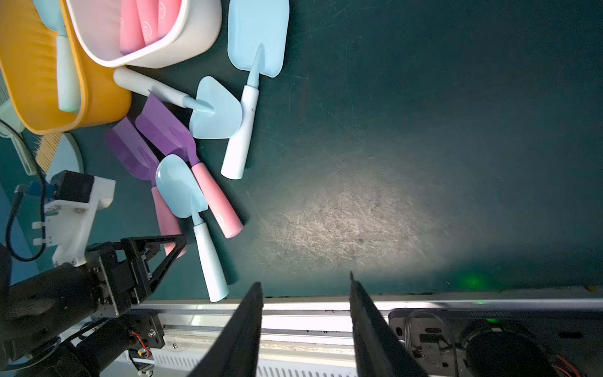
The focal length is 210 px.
Prompt: Report the depth value at the surface at (321, 321).
Response: around 28.0 centimeters

Prompt: Estimate, in the real 3D scene, the distance from the scuffed green table at (342, 212) to the surface at (288, 264).
Response: around 10.1 centimeters

Prompt: Which is at less depth: the surface at (148, 83) or the surface at (429, 299)?
Response: the surface at (429, 299)

Prompt: i need the depth for the scuffed green table at (342, 212)
Response: around 24.6 centimeters

Prompt: Depth reading at the surface at (378, 228)?
Response: around 23.7 centimeters

Prompt: Not the pixel distance, the real one: how far is the surface at (378, 228) from the surface at (148, 83)?
Response: around 33.0 centimeters

